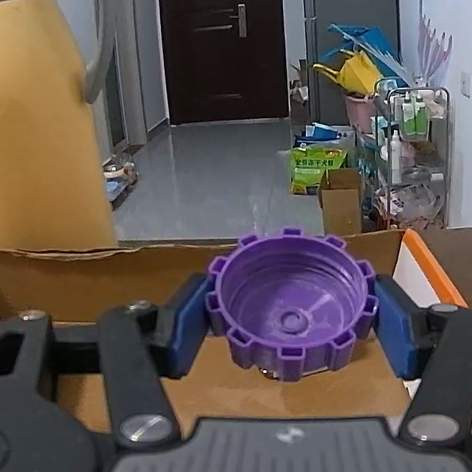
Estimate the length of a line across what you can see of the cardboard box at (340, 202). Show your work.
Actual size: about 17.5 cm
Edges: (320, 202), (361, 202)
Size in pixels = 361 - 320 = 41 px
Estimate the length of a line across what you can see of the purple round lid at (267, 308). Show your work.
Actual size: about 4.4 cm
Edges: (209, 320), (373, 288)
Size in pixels = sqrt((373 - 209)^2 + (320 - 288)^2) = 167 px
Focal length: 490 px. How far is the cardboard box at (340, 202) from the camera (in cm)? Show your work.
Distance from the camera = focal length * actual size / size in pixels = 490 * 17.5 / 41 = 209.1 cm
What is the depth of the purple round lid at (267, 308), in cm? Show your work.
Distance from the camera = focal length * actual size / size in pixels = 490 * 4.4 / 167 = 12.9 cm
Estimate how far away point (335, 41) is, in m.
2.744
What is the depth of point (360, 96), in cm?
253.8
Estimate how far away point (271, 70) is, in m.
4.567
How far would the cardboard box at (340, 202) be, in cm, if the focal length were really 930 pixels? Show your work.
Distance from the camera = focal length * actual size / size in pixels = 930 * 17.5 / 41 = 397.0 cm
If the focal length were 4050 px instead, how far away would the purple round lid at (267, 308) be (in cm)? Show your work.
Distance from the camera = focal length * actual size / size in pixels = 4050 * 4.4 / 167 = 106.7 cm
